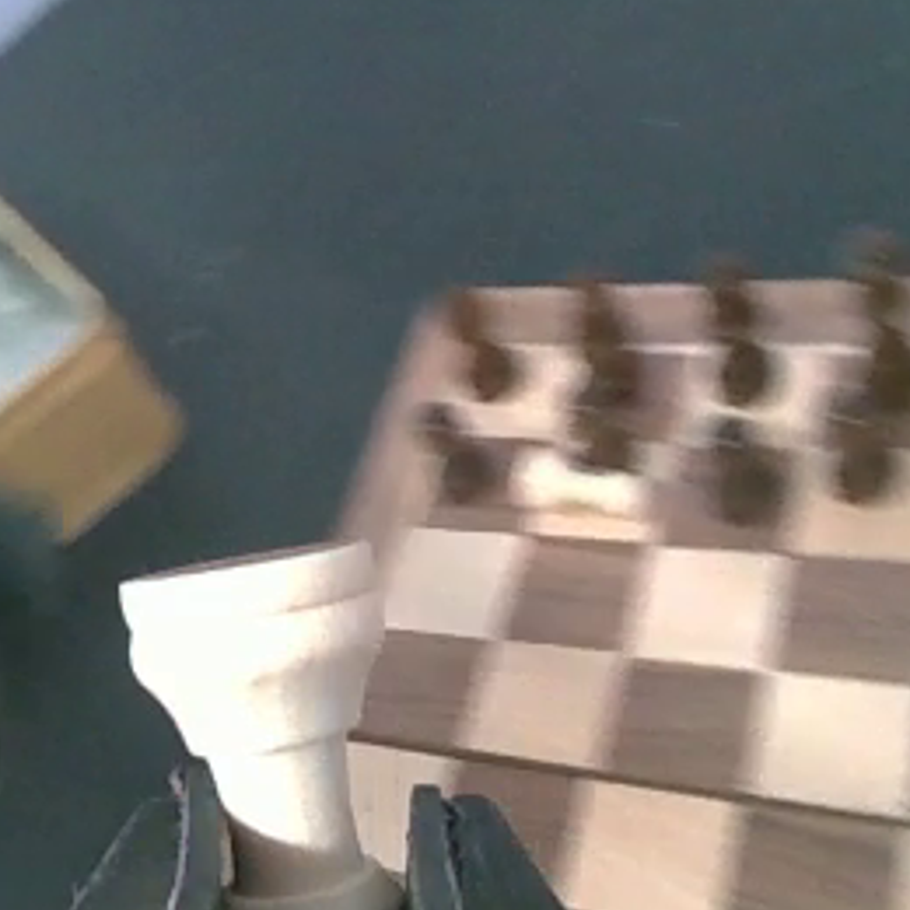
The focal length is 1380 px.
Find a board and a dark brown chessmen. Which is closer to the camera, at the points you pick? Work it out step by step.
Board: pixel (796, 750), depth ~ 27.1 cm
Dark brown chessmen: pixel (491, 372), depth ~ 36.1 cm
Compare the depths: 27.1 < 36.1
Closer: board
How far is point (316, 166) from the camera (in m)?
0.518
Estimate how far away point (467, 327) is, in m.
0.352
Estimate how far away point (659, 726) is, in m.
0.287
